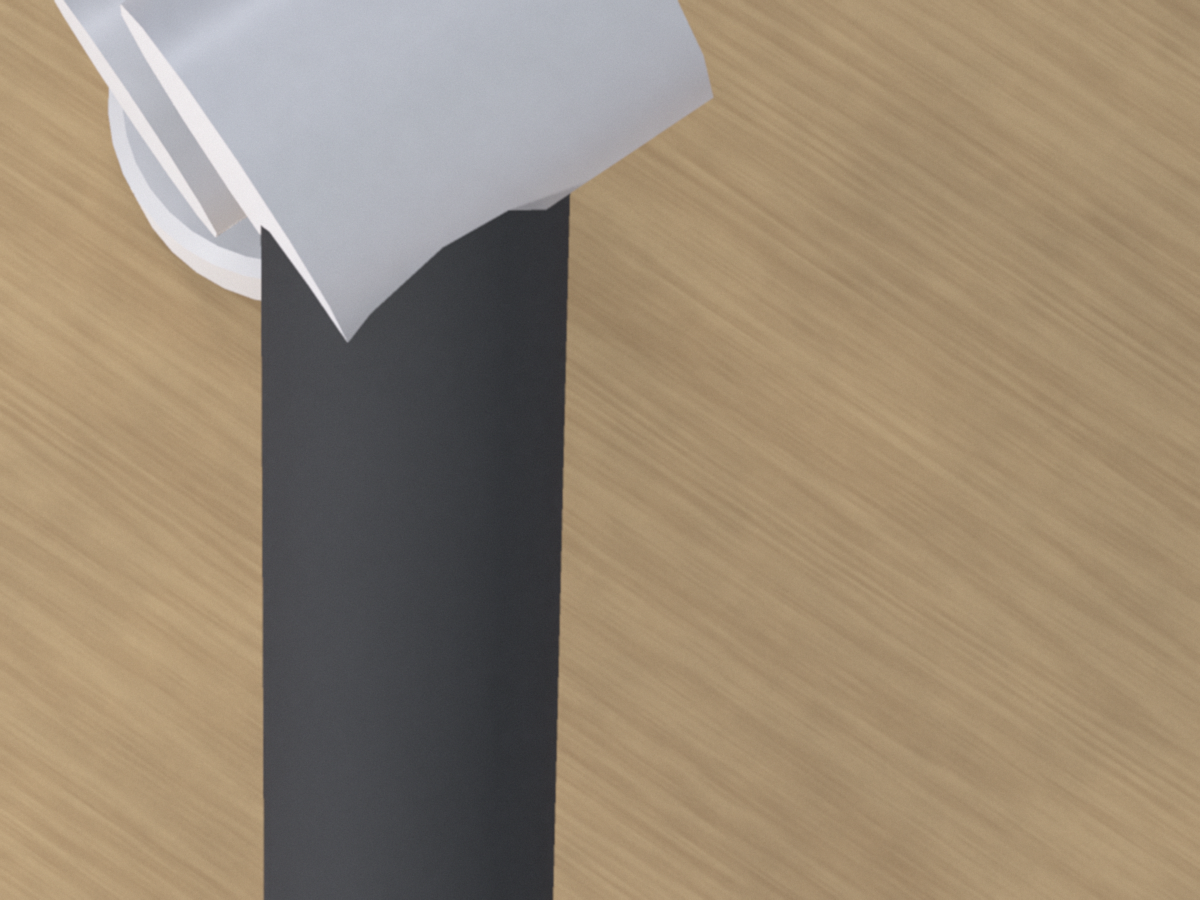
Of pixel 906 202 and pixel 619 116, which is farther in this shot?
pixel 906 202

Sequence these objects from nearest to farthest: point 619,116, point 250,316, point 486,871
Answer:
point 619,116 → point 486,871 → point 250,316

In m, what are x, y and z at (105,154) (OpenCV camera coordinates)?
(-0.128, -0.077, 0.936)

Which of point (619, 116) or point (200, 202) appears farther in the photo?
point (200, 202)

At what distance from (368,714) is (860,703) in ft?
0.91

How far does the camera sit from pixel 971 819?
90.5 cm

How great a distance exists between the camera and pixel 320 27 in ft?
2.00

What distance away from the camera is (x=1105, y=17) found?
37.09 inches

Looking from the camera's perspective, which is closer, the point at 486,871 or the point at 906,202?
the point at 486,871

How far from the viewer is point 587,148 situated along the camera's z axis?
62.9cm

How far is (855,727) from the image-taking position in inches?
35.81

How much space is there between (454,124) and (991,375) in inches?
13.37

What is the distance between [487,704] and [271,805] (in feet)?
0.16

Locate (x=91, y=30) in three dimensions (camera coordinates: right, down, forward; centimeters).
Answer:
(-11.3, -9.3, 80.1)

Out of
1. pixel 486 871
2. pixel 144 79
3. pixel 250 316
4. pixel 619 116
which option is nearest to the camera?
pixel 619 116

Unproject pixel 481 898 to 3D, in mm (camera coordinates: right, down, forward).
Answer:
(-22, 83, 671)

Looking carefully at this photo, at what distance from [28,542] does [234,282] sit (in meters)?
0.09

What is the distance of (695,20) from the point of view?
942 mm

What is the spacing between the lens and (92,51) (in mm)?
831

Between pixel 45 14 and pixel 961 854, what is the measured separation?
1.052ft

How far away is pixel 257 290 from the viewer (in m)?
0.91

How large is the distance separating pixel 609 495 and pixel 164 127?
17.6 centimetres

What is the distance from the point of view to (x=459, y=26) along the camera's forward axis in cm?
60.9
